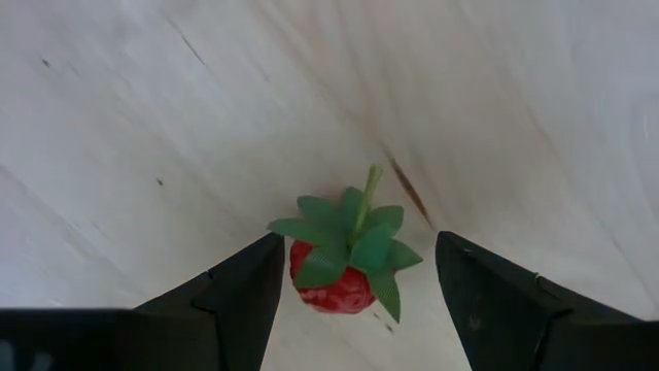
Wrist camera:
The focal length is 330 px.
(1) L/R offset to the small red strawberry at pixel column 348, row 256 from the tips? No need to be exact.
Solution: Left 5 mm
